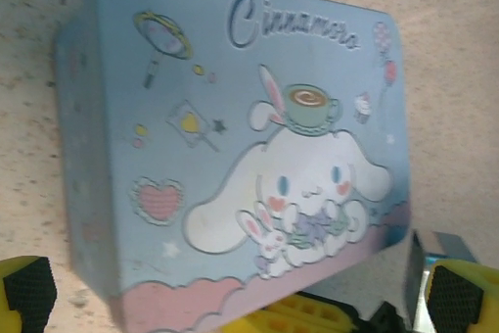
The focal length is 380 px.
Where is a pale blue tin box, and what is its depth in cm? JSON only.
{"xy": [233, 114], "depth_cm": 14.5}
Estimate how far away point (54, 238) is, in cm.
17.5
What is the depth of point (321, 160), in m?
0.17
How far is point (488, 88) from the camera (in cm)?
48.6
